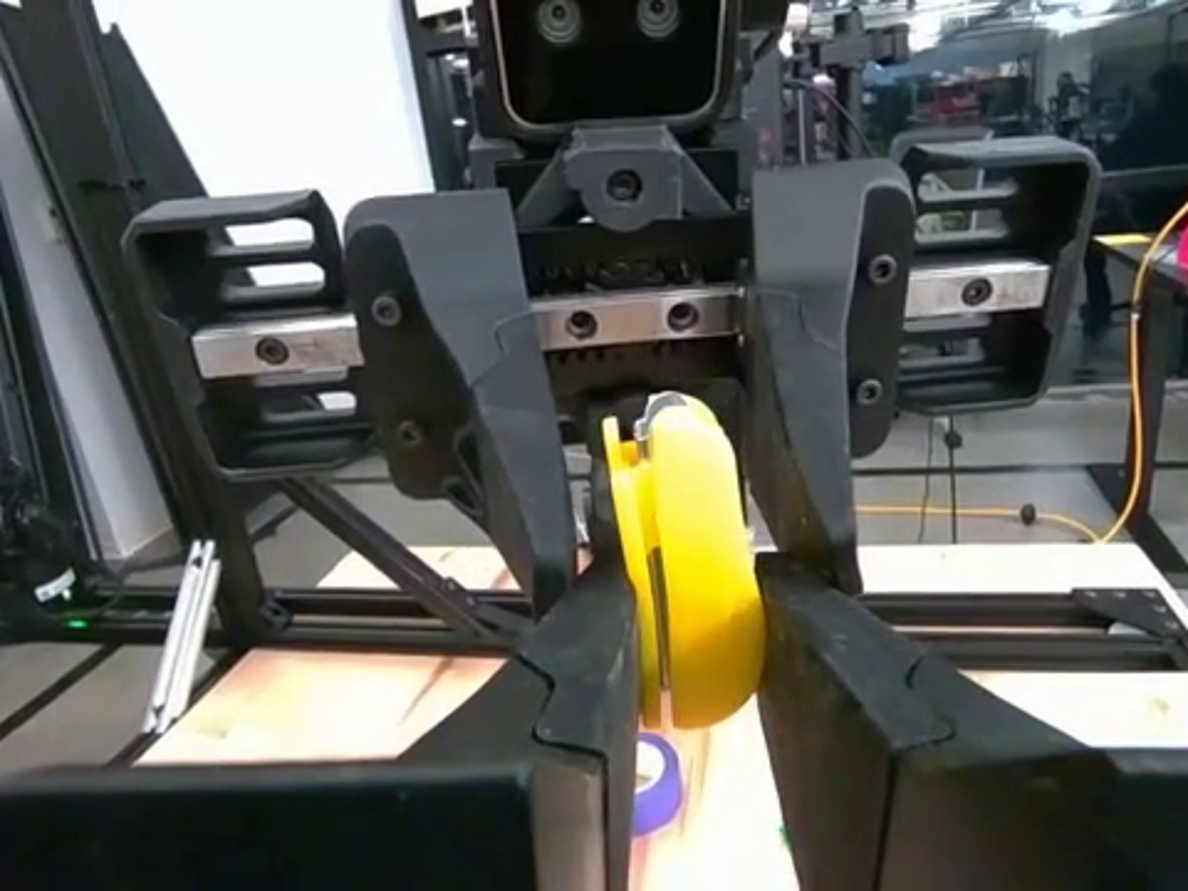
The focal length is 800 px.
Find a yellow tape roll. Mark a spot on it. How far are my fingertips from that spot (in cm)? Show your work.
Where the fingertips would meet: pixel (701, 582), depth ≈ 10.9 cm
Yellow tape roll: pixel (674, 478), depth ≈ 9.8 cm
Forward = object depth - fingertip depth = 9.8 - 10.9 = -1.1 cm
Right of the fingertips ≈ -0.4 cm
Down from the fingertips ≈ -1.5 cm
Total distance = sqrt(forward^2 + right^2 + down^2) = sqrt((-1.1)^2 + (-0.4)^2 + (-1.5)^2) = 1.9 cm
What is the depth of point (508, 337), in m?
0.130
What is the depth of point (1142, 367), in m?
2.207
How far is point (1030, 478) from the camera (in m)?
2.796
